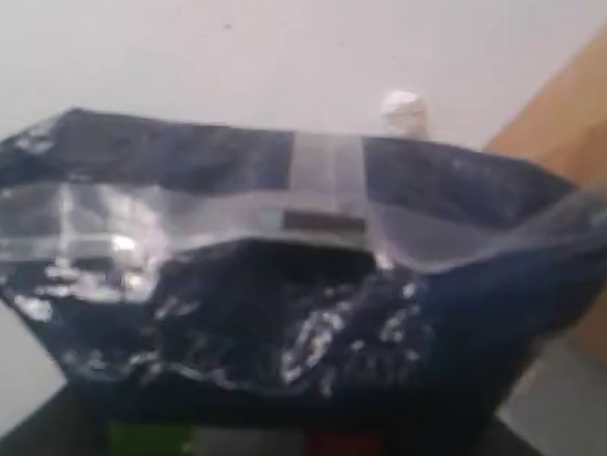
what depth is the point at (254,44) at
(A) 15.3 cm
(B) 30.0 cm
B
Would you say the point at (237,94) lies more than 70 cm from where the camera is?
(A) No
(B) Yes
A
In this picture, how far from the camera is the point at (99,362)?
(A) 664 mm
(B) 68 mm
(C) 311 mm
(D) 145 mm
B
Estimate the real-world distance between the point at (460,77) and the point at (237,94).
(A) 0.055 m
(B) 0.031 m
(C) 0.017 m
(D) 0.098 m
D
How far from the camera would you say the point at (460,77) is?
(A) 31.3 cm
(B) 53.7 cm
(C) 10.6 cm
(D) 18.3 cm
A
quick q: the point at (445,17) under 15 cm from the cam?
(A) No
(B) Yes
A
